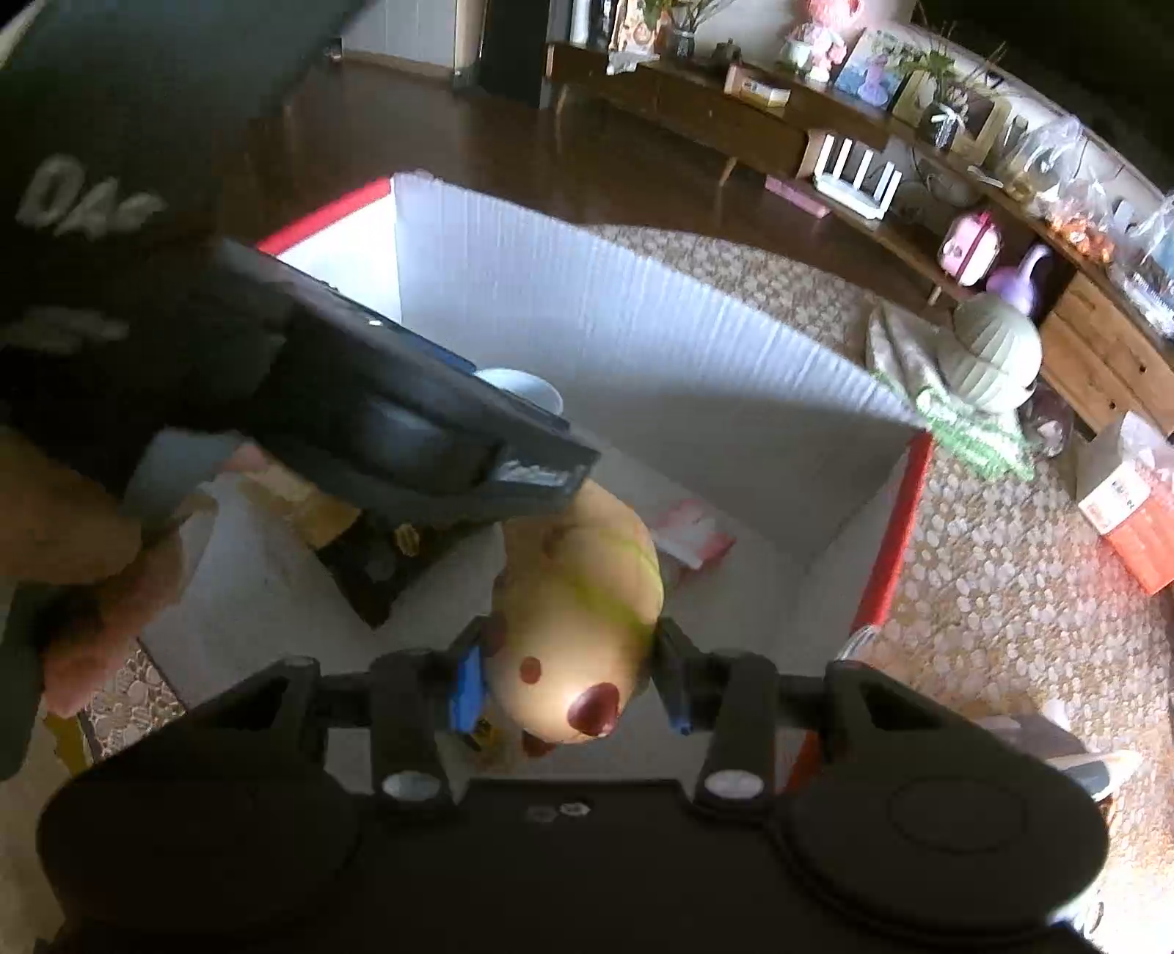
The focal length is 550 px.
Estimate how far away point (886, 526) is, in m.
0.156
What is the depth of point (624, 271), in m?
0.210
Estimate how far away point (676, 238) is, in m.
0.424
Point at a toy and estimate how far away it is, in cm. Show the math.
Pixel: (580, 591)
Edges: (493, 606), (652, 634)
Size in the image = √((652 − 493)² + (634 − 606)²) = 161 px
True size ≈ 3.7 cm
Distance from the camera = focal length × true size ÷ size in the image = 550 × 3.7 ÷ 161 = 12.6 cm
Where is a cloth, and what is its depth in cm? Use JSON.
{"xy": [902, 343], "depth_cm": 36.4}
